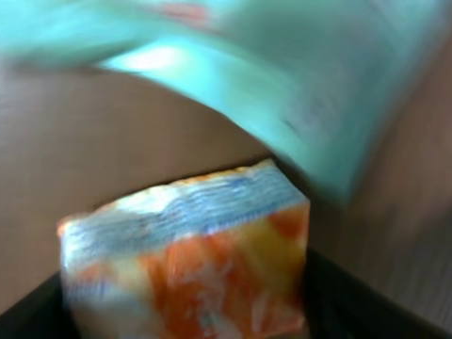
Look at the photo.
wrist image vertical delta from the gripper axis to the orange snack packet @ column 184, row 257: 0.02 m up
